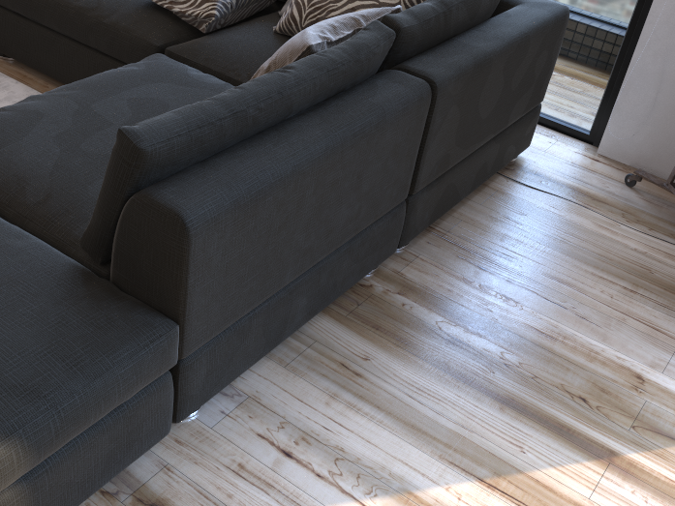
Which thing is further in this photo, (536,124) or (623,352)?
(536,124)

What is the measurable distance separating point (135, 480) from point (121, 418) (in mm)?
203

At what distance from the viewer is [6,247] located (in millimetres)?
1779

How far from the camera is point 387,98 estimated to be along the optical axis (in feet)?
7.06

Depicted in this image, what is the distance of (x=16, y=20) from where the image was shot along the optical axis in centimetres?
316

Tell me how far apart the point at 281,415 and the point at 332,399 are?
0.47ft

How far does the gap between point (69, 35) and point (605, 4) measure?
1980 mm

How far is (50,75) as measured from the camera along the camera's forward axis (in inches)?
125

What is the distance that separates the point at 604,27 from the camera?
330 cm

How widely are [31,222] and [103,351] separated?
0.49 meters

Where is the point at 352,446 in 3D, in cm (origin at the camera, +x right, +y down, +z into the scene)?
(3, 44, 197)

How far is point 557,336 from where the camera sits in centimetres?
243

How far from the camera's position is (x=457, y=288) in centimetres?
254

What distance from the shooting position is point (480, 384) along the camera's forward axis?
221 centimetres

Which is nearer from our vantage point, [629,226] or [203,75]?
[203,75]

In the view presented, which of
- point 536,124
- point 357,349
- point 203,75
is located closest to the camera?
point 357,349

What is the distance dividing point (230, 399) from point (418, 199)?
0.87 metres

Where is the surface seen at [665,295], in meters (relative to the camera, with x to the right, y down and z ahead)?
(0.99, 0.13, 2.68)

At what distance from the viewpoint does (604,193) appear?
3.16 m

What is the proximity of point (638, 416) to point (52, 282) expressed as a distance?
146 centimetres

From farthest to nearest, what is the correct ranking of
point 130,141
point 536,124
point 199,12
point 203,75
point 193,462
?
1. point 536,124
2. point 199,12
3. point 203,75
4. point 193,462
5. point 130,141

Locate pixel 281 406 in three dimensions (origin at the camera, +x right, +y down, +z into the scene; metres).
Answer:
(-0.13, 0.37, 2.03)

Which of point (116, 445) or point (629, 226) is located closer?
point (116, 445)
